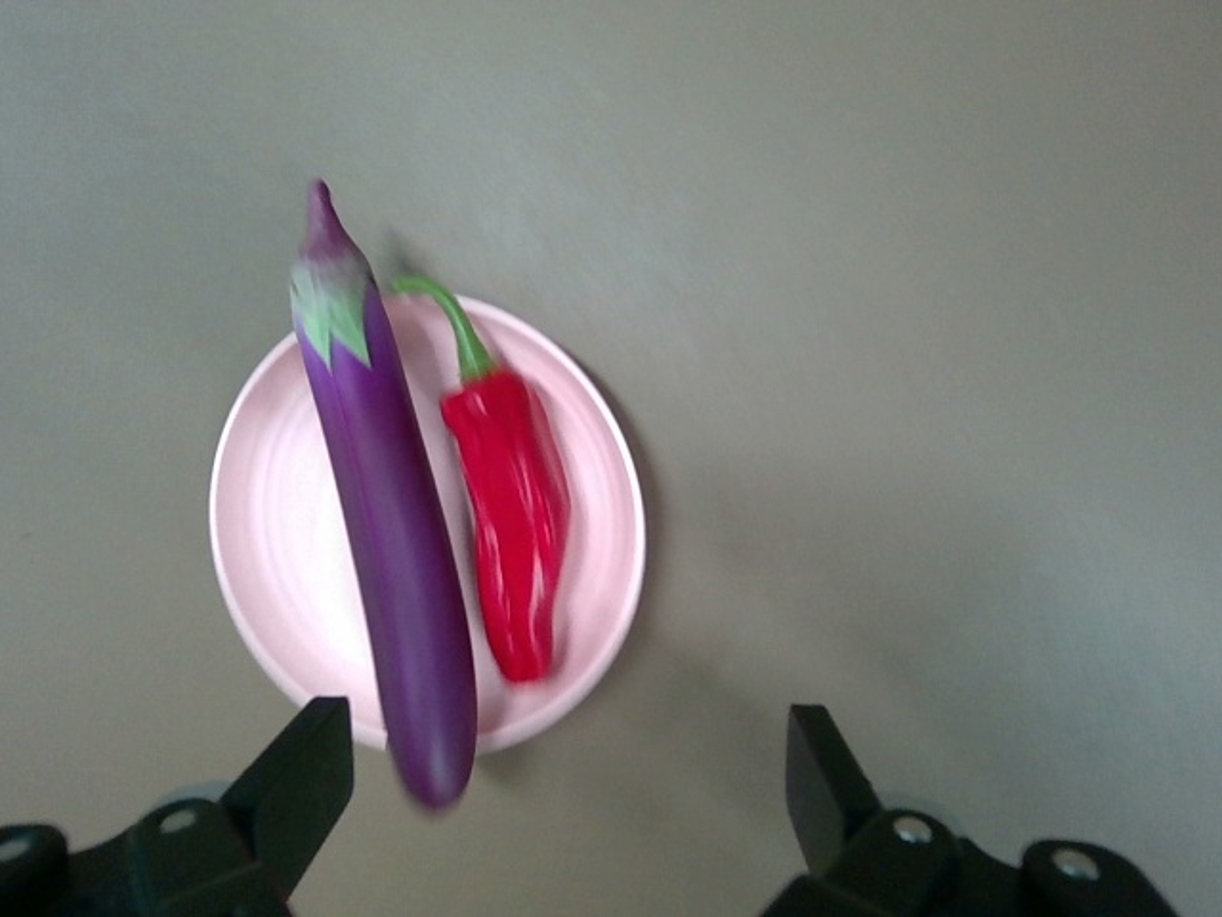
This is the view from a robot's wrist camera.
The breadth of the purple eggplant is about 0.037 meters.
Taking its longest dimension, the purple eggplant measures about 0.252 meters.
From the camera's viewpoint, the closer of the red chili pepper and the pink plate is the red chili pepper.
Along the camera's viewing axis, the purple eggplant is 0.289 meters out.
